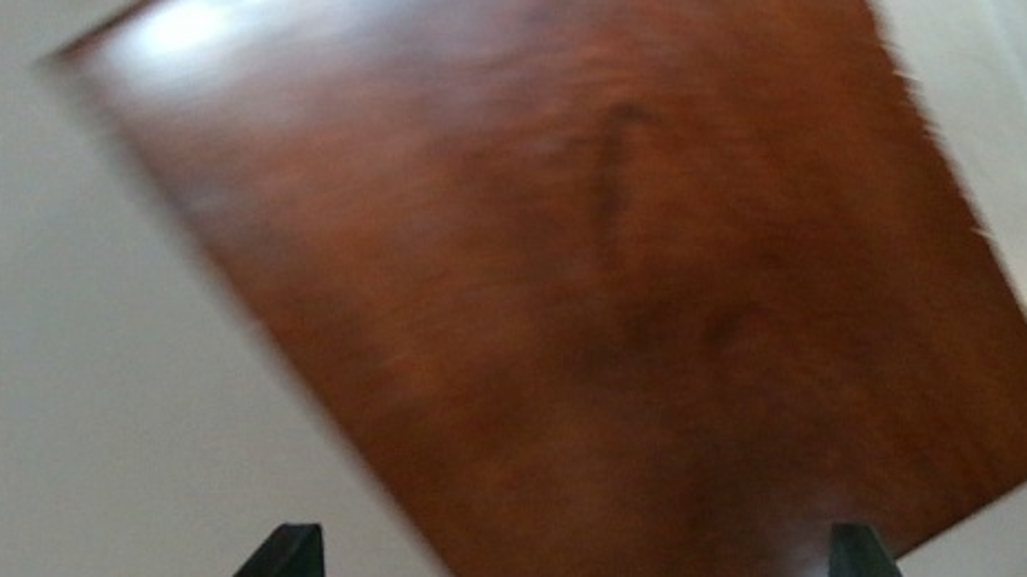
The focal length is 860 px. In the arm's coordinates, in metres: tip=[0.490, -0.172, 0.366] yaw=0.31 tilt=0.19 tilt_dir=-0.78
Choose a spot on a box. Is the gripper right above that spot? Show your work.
Box: at (584, 254)
Going straight down, the gripper lands at: (564, 275)
Error right in the image: about 0.008 m
Error up in the image: about 0.008 m
Image right, in the arm's axes = (cos(yaw), sin(yaw)) = (cos(0.31), sin(0.31)) = (0.952, 0.305)
Image up, in the arm's axes = (-sin(yaw), cos(yaw)) = (-0.305, 0.952)
Move = error right * image right + error up * image up = 0.008 * (0.952, 0.305) + 0.008 * (-0.305, 0.952) = (0.005, 0.010) m
Goal = tip + move = (0.490, -0.172) + (0.005, 0.010) = (0.495, -0.162) m
Length of the move = sqrt(0.005^2 + 0.010^2) = 0.011 m
Lined up (within 0.02 m)? 0.011 < 0.02, so yes
